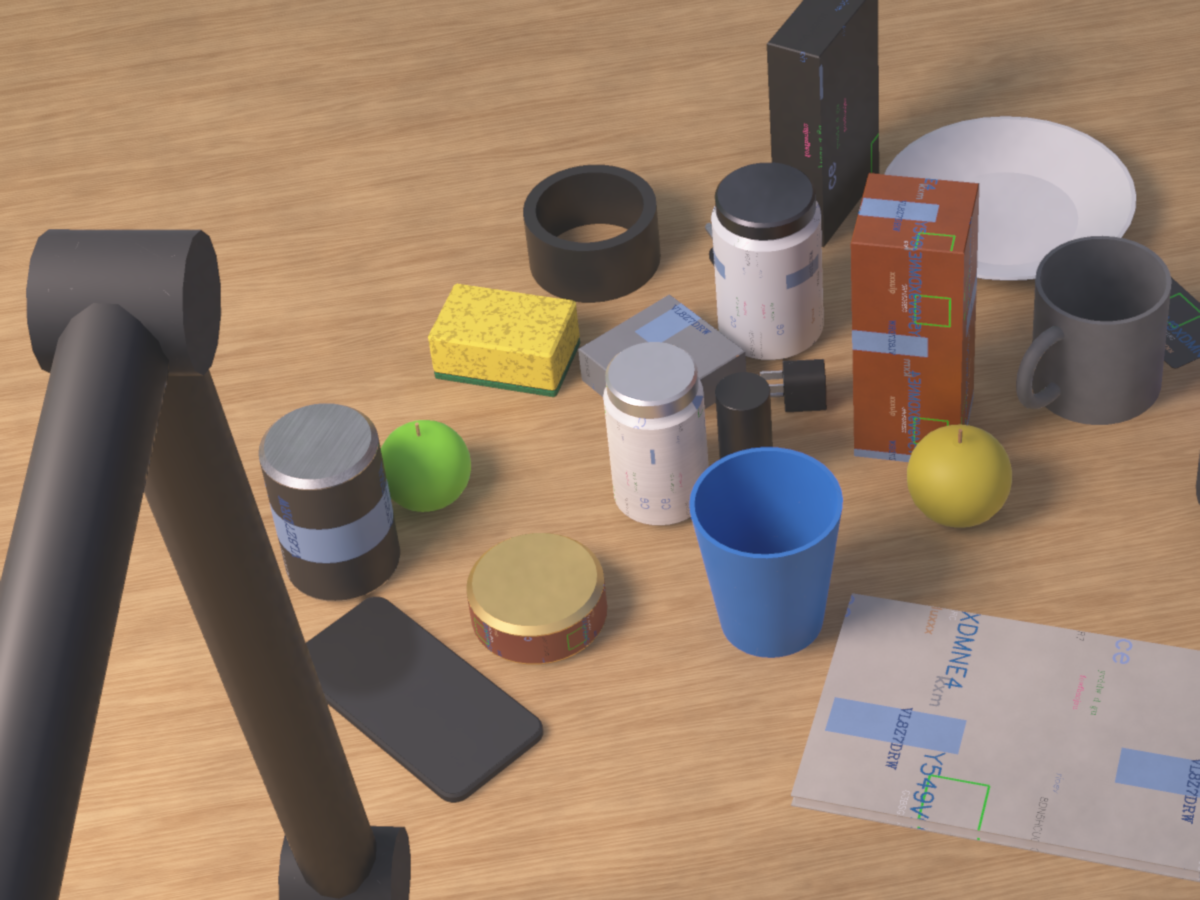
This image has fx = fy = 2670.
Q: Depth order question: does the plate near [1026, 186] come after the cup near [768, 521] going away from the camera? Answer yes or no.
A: yes
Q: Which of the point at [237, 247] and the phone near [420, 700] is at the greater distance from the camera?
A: the point at [237, 247]
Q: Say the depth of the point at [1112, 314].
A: roughly 1.78 metres
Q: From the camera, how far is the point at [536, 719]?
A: roughly 1.59 metres
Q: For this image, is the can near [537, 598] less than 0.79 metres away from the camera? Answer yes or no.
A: no
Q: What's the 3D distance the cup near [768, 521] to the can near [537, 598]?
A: roughly 0.15 metres
